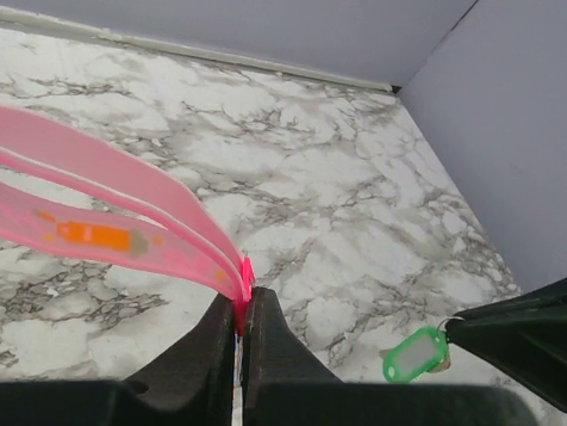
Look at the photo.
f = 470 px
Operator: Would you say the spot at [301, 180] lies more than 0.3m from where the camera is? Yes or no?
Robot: yes
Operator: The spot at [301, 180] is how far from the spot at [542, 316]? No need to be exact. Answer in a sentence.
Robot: The vector from the spot at [542, 316] to the spot at [301, 180] has a length of 0.37m.
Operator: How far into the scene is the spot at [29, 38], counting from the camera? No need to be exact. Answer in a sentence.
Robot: The z-distance from the camera to the spot at [29, 38] is 0.49m.
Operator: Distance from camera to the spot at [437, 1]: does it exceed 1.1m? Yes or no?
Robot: no
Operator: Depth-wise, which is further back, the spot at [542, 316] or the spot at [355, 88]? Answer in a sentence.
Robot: Of the spot at [542, 316] and the spot at [355, 88], the one with the larger depth is the spot at [355, 88].
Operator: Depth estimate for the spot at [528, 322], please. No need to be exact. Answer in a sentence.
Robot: The z-distance from the camera to the spot at [528, 322] is 0.25m.
